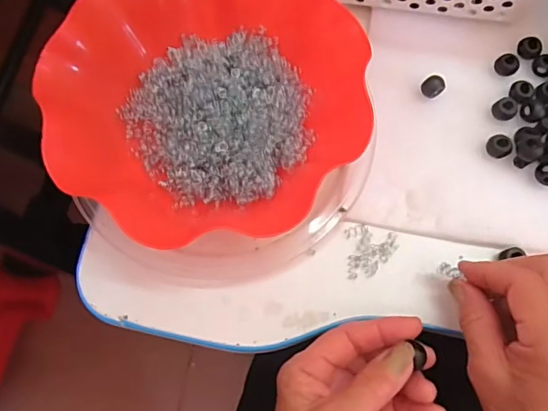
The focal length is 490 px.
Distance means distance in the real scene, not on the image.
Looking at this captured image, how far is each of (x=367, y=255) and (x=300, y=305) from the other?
6.0cm

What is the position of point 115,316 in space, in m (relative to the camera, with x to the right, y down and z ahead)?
(-0.113, 0.078, 0.347)

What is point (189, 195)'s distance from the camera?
35.6 cm

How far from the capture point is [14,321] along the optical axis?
89.0 centimetres

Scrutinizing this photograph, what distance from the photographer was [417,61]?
39.5 cm

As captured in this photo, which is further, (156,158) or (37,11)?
(37,11)

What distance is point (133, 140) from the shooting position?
376 millimetres

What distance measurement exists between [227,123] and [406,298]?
18.0cm

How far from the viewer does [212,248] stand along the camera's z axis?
1.194 ft

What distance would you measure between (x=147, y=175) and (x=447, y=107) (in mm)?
238

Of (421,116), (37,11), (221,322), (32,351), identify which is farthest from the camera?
(32,351)

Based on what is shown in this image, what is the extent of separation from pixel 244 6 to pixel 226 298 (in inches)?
8.92

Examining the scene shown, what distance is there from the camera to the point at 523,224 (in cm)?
35.4

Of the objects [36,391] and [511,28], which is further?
[36,391]

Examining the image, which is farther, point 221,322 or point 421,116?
point 421,116

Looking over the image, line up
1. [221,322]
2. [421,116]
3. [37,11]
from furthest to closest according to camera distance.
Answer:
[37,11], [421,116], [221,322]

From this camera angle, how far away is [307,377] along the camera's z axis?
0.304 m

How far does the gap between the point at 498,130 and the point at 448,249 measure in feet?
0.327

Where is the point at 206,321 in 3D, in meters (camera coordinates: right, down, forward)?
(-0.048, 0.082, 0.348)

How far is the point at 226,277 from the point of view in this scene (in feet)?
1.171

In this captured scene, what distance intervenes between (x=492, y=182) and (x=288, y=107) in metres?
0.160

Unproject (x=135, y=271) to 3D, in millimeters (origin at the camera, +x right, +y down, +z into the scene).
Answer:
(-100, 47, 353)

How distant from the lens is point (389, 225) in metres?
0.363
